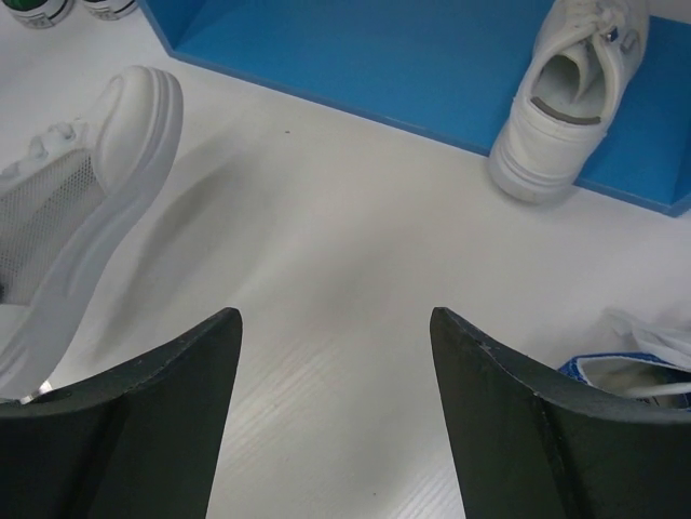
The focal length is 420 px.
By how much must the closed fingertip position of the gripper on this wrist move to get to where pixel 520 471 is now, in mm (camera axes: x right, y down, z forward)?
(36, 18, -72)

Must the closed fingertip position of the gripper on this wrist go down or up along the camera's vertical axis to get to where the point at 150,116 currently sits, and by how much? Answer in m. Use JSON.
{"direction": "up", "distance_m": 0.113}

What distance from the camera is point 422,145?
0.388 metres

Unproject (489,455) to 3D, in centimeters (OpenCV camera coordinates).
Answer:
(3.2, 4.2, 9.2)

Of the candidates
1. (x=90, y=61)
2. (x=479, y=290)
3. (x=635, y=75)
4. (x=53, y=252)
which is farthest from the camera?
(x=90, y=61)

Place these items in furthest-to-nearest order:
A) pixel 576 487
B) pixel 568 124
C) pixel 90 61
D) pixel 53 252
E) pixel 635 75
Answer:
1. pixel 90 61
2. pixel 635 75
3. pixel 568 124
4. pixel 53 252
5. pixel 576 487

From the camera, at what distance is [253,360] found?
13.18 inches

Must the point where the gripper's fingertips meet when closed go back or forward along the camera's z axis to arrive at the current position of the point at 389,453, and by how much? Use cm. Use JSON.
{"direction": "forward", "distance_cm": 15.7}

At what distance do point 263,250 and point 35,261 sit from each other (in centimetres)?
16.4

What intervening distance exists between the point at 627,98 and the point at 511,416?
0.410 meters

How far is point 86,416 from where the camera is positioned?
61 millimetres

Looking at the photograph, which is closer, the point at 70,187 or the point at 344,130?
the point at 70,187

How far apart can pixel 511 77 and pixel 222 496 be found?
431 mm

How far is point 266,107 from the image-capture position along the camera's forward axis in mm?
415

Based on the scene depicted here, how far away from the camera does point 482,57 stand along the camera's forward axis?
0.403 meters

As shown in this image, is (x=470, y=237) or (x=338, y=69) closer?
(x=470, y=237)

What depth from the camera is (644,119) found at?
1.209ft

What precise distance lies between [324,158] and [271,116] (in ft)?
0.239

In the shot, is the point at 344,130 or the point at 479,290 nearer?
the point at 479,290

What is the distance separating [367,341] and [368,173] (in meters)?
0.150

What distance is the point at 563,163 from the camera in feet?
0.997

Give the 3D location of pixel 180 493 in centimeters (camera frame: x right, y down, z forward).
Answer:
(-3.7, 5.1, 9.3)

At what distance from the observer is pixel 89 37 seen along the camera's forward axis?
1.522 feet

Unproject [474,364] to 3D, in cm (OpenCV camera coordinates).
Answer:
(3.1, 2.5, 10.2)

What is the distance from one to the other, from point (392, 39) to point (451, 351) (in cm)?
38.8

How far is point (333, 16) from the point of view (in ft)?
1.428

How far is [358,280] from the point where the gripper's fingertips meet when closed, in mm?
202
